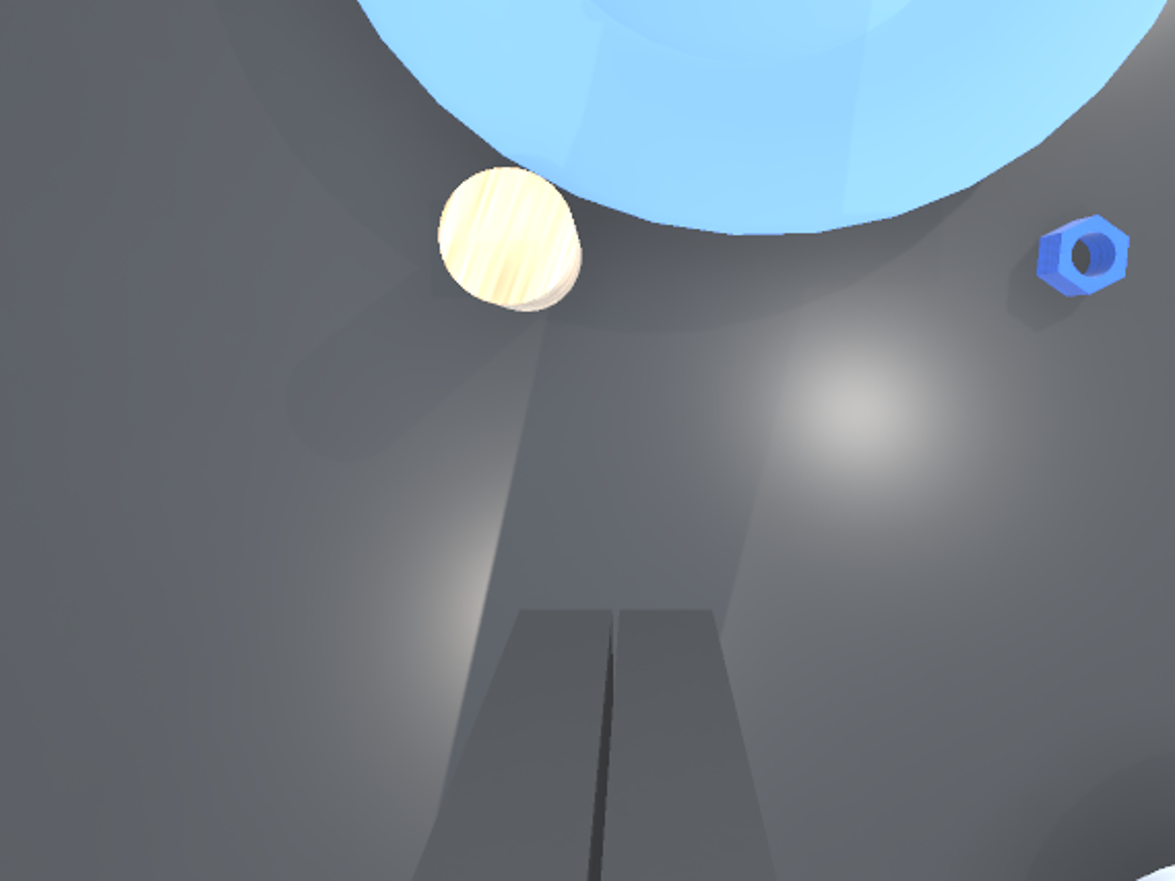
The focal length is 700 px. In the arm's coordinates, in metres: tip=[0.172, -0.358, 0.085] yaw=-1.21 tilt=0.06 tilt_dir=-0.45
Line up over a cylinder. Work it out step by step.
Cylinder: at (511, 240)
Going straight down, the gripper lands at: (612, 509)
Offset right in the picture ≈ -0.023 m
Offset up in the picture ≈ 0.074 m
Picture right, in the arm's axes = (cos(yaw), sin(yaw)) = (cos(-1.21), sin(-1.21)) = (0.353, -0.936)
Picture up, in the arm's axes = (-sin(yaw), cos(yaw)) = (0.936, 0.353)
Move = offset right * picture right + offset up * picture up = -0.023 * (0.353, -0.936) + 0.074 * (0.936, 0.353) = (0.061, 0.048) m
Goal = tip + move = (0.172, -0.358) + (0.061, 0.048) = (0.233, -0.310) m
Distance to move = sqrt(0.061^2 + 0.048^2) = 0.078 m
Lined up already (within 0.02 m)? 0.078 >= 0.02, so no
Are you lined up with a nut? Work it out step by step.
Nut: at (1099, 248)
Going straight down, the gripper lands at: (612, 509)
Offset right in the picture ≈ 0.142 m
Offset up in the picture ≈ 0.075 m
Picture right, in the arm's axes = (cos(yaw), sin(yaw)) = (cos(-1.21), sin(-1.21)) = (0.353, -0.936)
Picture up, in the arm's axes = (-sin(yaw), cos(yaw)) = (0.936, 0.353)
Move = offset right * picture right + offset up * picture up = 0.142 * (0.353, -0.936) + 0.075 * (0.936, 0.353) = (0.120, -0.106) m
Goal = tip + move = (0.172, -0.358) + (0.120, -0.106) = (0.292, -0.464) m
Distance to move = sqrt(0.120^2 + (-0.106)^2) = 0.160 m
Lined up (within 0.02 m)? 0.160 >= 0.02, so no
